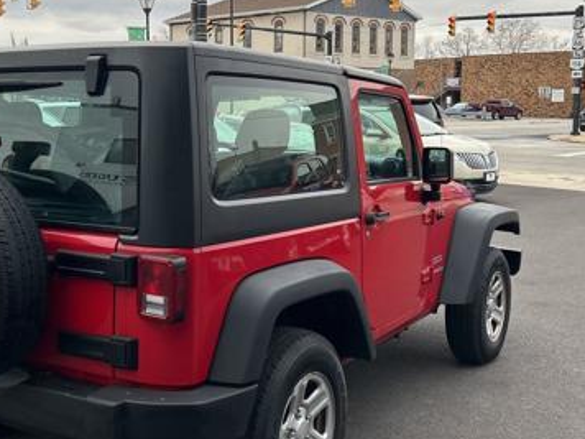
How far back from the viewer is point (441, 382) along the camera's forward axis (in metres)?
4.94

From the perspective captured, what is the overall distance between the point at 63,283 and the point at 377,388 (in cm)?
252

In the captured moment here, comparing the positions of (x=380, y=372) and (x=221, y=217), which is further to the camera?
(x=380, y=372)

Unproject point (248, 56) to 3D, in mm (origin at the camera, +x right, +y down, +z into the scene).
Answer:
(-168, -627, 3006)

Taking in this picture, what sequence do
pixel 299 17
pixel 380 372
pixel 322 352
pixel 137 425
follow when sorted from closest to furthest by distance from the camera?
1. pixel 137 425
2. pixel 322 352
3. pixel 380 372
4. pixel 299 17

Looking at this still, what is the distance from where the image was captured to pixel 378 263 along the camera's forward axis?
3871 millimetres

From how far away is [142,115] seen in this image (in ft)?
8.76

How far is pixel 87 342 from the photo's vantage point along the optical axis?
8.94ft

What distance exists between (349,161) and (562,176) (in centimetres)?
1646

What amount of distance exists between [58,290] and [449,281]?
2.65m

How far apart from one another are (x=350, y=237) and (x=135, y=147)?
4.03 ft

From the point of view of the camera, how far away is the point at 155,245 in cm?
263

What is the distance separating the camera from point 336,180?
3.50m

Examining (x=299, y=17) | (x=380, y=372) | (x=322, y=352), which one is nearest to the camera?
(x=322, y=352)

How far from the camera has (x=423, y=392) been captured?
4.75 meters

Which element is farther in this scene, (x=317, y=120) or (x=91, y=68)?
(x=317, y=120)

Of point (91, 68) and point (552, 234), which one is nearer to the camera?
point (91, 68)

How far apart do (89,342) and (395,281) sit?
1827mm

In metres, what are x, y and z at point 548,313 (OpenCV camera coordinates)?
(2.07, 0.76, 6.68)

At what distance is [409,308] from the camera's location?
14.2ft

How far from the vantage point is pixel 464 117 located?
202ft

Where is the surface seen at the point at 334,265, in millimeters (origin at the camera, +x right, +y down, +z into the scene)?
(171, 190, 3315)

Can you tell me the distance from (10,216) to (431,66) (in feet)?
249
